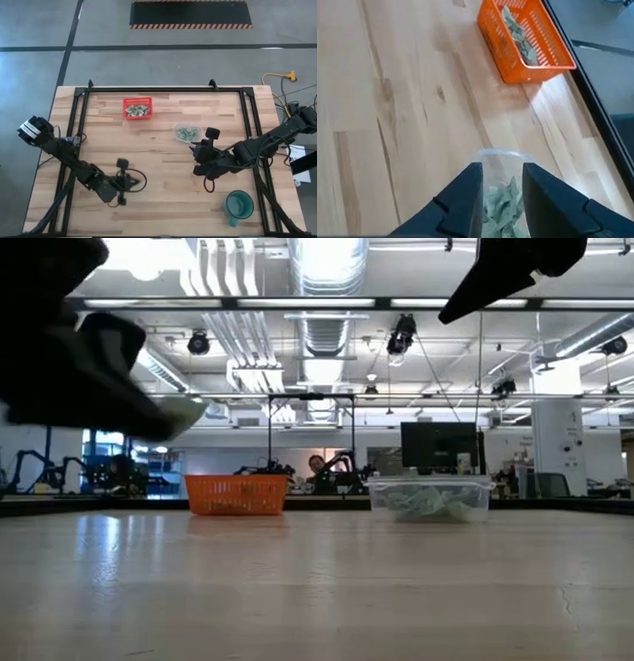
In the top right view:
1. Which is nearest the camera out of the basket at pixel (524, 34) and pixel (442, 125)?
pixel (442, 125)
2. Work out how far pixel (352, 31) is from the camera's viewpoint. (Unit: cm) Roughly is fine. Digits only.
35
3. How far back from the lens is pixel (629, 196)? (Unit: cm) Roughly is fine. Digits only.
44
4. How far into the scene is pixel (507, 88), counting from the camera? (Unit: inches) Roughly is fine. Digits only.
17
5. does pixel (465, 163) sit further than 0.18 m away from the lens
yes
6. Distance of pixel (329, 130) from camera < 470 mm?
yes
